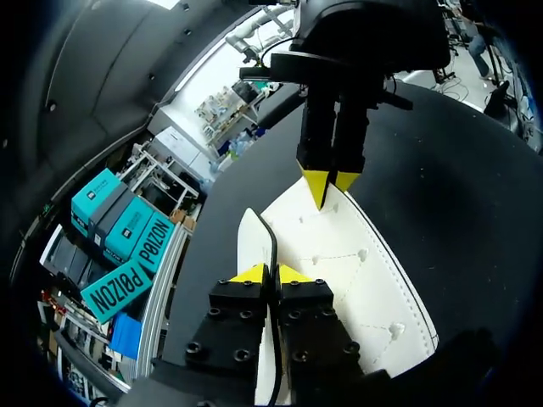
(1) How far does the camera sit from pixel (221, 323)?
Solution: 0.2 ft
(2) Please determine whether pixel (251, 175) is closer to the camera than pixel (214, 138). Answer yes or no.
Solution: yes
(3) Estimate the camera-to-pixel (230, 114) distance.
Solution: 15.3 ft
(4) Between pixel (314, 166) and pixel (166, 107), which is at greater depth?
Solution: pixel (166, 107)
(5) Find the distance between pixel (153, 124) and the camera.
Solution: 14.0 ft
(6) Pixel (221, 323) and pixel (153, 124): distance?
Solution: 19.8 ft
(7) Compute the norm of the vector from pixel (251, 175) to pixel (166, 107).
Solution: 18.6 ft
